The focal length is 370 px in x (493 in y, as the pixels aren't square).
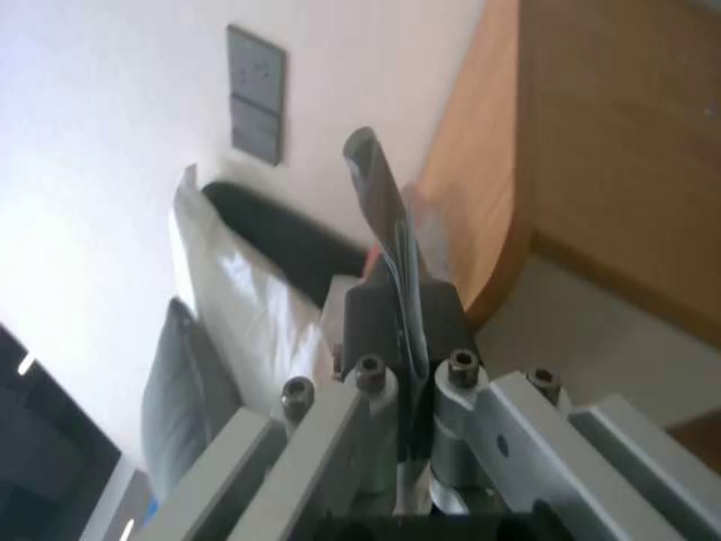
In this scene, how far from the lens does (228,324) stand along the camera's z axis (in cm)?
67.6

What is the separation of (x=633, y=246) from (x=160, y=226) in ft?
3.019

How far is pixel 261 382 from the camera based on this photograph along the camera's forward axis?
2.144ft

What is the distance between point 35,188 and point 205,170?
0.553 m

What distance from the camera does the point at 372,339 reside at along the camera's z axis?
4.43 inches

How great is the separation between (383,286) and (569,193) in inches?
4.91

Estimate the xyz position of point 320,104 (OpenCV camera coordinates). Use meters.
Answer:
(-0.064, -0.191, 0.564)

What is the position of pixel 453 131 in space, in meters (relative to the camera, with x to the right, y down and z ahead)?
(0.101, -0.113, 0.399)

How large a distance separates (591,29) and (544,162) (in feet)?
0.502

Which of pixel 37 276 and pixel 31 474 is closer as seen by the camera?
pixel 37 276

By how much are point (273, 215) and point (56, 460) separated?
4588 millimetres

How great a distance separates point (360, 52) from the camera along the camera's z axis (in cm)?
49.9

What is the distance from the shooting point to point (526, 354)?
237 millimetres

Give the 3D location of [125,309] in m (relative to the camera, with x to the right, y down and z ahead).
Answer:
(-0.811, 0.107, 1.241)

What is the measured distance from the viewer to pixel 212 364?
0.665m

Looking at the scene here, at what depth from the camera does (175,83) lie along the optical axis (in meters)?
0.593

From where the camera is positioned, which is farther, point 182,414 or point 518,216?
point 182,414

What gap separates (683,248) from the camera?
197mm

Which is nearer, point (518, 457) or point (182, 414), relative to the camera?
point (518, 457)

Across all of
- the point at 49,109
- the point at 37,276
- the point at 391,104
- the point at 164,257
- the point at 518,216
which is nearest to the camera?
the point at 518,216

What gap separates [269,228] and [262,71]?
0.240 metres

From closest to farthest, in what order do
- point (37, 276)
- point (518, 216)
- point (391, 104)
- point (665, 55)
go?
point (518, 216)
point (665, 55)
point (391, 104)
point (37, 276)

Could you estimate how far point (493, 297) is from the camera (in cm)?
18.1
